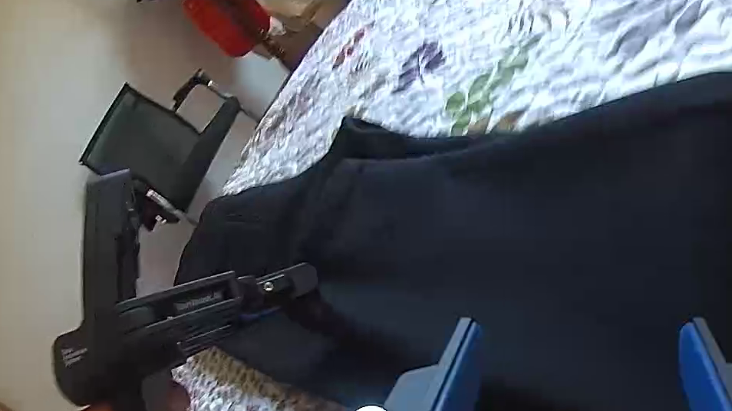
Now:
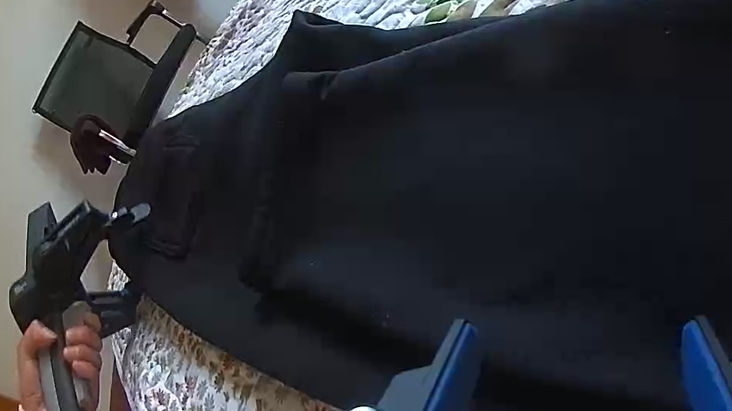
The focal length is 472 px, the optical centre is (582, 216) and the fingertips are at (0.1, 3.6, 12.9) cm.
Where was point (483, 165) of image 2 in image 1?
[488, 245]
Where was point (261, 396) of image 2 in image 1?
out of view
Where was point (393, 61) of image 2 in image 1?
[424, 161]
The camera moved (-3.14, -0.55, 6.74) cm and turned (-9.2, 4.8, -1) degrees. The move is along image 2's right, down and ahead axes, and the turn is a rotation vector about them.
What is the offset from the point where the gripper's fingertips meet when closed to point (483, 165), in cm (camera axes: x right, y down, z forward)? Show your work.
In image 1: (488, 245)
Lens distortion: small
Corrected for the turn = (488, 245) rotated by (9.2, -4.8, 1) degrees = (446, 167)
Disparity in x = 446 - 483 = -37 px
Pixels from centre = 446 - 582 = -136 px
Depth = (focal length * move right - pixels from centre * move ahead) / disparity = (472 * (-3.14) - (-136) * 6.74) / (-37) = (-1482.08 - (-916.64)) / (-37) = -565.44 / (-37) = 15.3 cm
Right of the camera = (x - centre x) * depth / focal length = (483 - 582) * 15.3 / 472 = -3.2 cm
Down from the camera = (y - centre y) * depth / focal length = (165 - 216) * 15.3 / 472 = -1.7 cm
From the fingertips = (right, down, depth) - fingertips = (-3.2, -1.7, 15.3) - (0.1, 3.6, 12.9) = (-3.3, -5.3, 2.4) cm
Is that point where the fingertips would close? no
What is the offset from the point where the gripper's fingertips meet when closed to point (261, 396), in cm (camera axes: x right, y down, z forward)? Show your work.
In image 1: out of view, so can't triangulate
Depth by eye ≈ 19.2 cm
Right of the camera ≈ -16.8 cm
Down from the camera ≈ 9.4 cm
From the fingertips = (right, down, depth) - fingertips = (-16.8, 9.4, 19.2) - (0.1, 3.6, 12.9) = (-16.9, 5.8, 6.3) cm
Is that point where the fingertips would close? no
